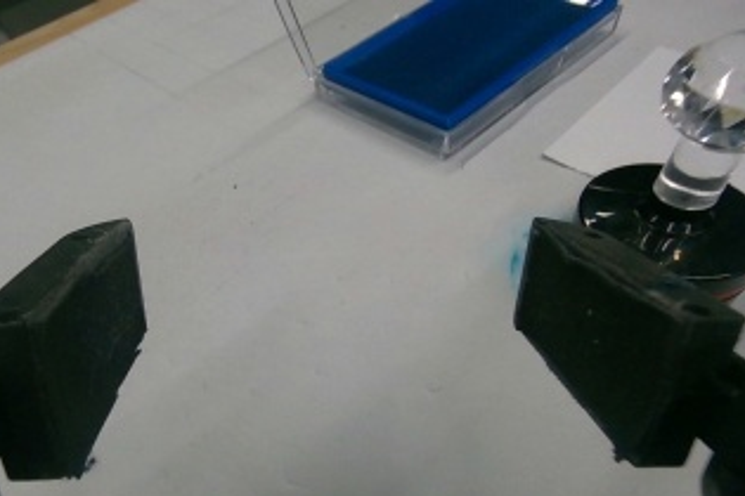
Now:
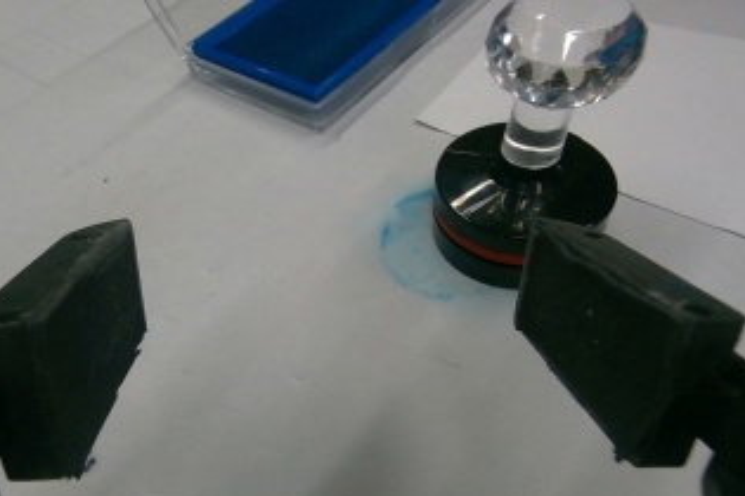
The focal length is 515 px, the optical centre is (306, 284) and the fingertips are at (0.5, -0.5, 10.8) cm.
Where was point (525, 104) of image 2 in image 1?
[693, 145]
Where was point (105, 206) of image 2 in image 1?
[234, 211]
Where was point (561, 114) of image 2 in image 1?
[729, 158]
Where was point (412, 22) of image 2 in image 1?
[541, 61]
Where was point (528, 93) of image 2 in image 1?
[699, 133]
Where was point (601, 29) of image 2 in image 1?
out of view
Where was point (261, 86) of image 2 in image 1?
[388, 110]
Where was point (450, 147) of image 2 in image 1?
[591, 182]
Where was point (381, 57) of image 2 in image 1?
[509, 93]
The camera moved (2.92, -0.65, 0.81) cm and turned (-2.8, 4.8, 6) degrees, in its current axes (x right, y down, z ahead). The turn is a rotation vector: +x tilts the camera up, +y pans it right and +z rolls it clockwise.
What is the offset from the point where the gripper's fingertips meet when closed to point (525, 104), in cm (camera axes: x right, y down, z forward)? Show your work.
In image 1: (693, 145)
Lens distortion: small
Corrected for the turn = (693, 145) rotated by (2.8, -4.8, -6) degrees = (618, 90)
Shift in x = 618 − 525 = 93 px
Pixels from centre = 618 − 306 = 312 px
Depth = (focal length × move right − pixels from centre × move ahead) ÷ shift = (515 × 2.92 − 312 × 0.81) ÷ 93 = (1503.8 − 252.72) ÷ 93 = 1251.08 ÷ 93 = 13.5 cm
Right of the camera = (x − centre x) × depth ÷ focal length = (525 − 306) × 13.5 ÷ 515 = 5.7 cm
Down from the camera = (y − centre y) × depth ÷ focal length = (104 − 284) × 13.5 ÷ 515 = -4.7 cm
Offset = (right, down, depth) − fingertips = (5.7, -4.7, 13.5) − (0.5, -0.5, 10.8) = (5.2, -4.2, 2.7) cm
Between the fingers? no
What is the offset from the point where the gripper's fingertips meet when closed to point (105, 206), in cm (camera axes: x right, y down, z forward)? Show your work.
In image 1: (234, 211)
Lens distortion: small
Corrected for the turn = (234, 211) rotated by (2.8, -4.8, -6) degrees = (180, 194)
Shift in x = 180 − 105 = 75 px
Pixels from centre = 180 − 306 = -126 px
Depth = (focal length × move right − pixels from centre × move ahead) ÷ shift = (515 × 2.92 − (-126) × 0.81) ÷ 75 = (1503.8 − (-102.06)) ÷ 75 = 1605.86 ÷ 75 = 21.4 cm
Right of the camera = (x − centre x) × depth ÷ focal length = (105 − 306) × 21.4 ÷ 515 = -8.4 cm
Down from the camera = (y − centre y) × depth ÷ focal length = (206 − 284) × 21.4 ÷ 515 = -3.2 cm
Offset = (right, down, depth) − fingertips = (-8.4, -3.2, 21.4) − (0.5, -0.5, 10.8) = (-8.9, -2.7, 10.6) cm
Between the fingers? no
